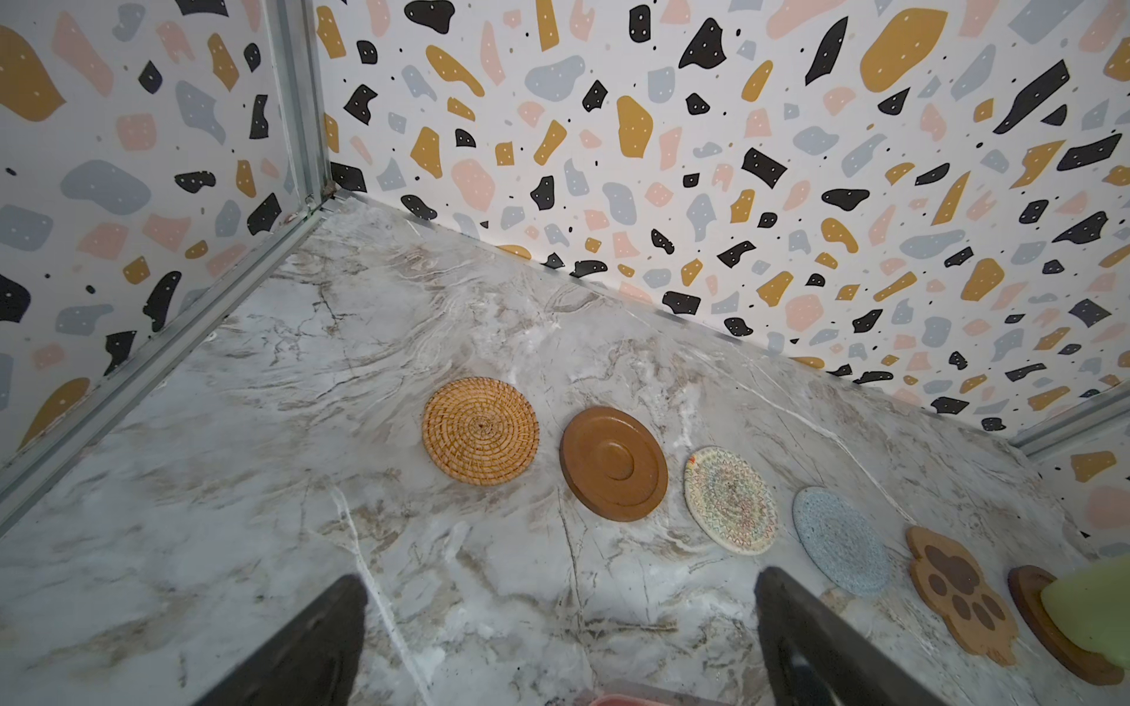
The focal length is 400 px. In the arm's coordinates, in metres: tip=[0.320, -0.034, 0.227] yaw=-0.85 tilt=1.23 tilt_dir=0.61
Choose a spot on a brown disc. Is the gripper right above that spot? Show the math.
Brown disc: at (614, 464)
Going straight down, the gripper lands at: (445, 705)
Error right in the picture ~ 0.128 m
Error up in the picture ~ 0.173 m
Picture right, in the arm's axes = (cos(yaw), sin(yaw)) = (cos(-0.85), sin(-0.85)) = (0.660, -0.751)
Picture up, in the arm's axes = (-sin(yaw), cos(yaw)) = (0.751, 0.660)
Move = error right * picture right + error up * picture up = 0.128 * (0.660, -0.751) + 0.173 * (0.751, 0.660) = (0.214, 0.018) m
Target = tip + move = (0.320, -0.034) + (0.214, 0.018) = (0.534, -0.016) m
Distance to move = sqrt(0.214**2 + 0.018**2) = 0.215 m
Lined up (within 0.02 m)? 0.215 >= 0.02, so no
